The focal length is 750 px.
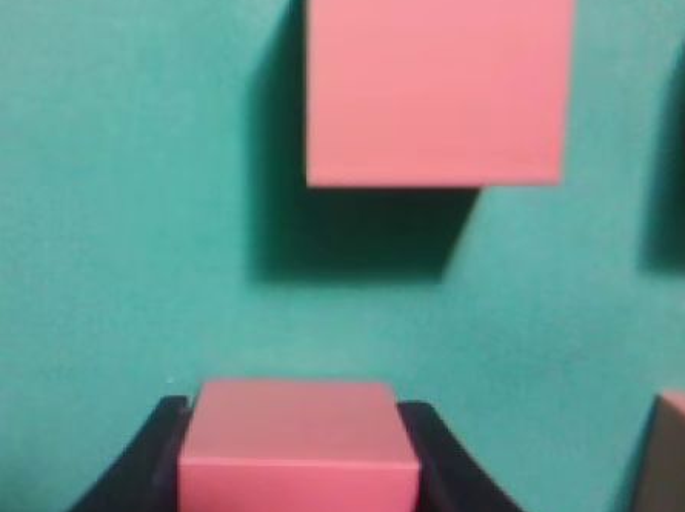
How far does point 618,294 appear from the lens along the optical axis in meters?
0.13

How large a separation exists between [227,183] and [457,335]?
45mm

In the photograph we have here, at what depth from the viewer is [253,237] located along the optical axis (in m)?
0.12

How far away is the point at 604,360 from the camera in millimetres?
129

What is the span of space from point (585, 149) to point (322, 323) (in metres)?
0.05

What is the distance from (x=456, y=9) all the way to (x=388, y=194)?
3.8 cm

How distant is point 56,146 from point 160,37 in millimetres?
23

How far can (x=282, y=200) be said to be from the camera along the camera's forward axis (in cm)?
11.9

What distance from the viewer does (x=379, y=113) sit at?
89 mm

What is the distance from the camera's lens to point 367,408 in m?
0.11

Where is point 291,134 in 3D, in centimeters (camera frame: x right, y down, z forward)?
(-0.8, -1.9, 11.6)

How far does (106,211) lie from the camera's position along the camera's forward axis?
0.12 m

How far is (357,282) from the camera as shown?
123 millimetres

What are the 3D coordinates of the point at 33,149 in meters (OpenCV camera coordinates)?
(-0.048, -0.016, 0.114)

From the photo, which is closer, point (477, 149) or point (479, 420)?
point (477, 149)

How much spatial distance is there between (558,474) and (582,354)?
22 millimetres

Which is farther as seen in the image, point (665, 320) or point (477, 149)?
point (665, 320)

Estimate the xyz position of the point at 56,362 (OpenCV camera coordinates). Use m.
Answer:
(-0.047, 0.017, 0.122)

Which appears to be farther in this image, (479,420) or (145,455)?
(479,420)

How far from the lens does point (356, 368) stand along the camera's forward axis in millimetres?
126

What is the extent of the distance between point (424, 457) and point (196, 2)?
0.238 ft
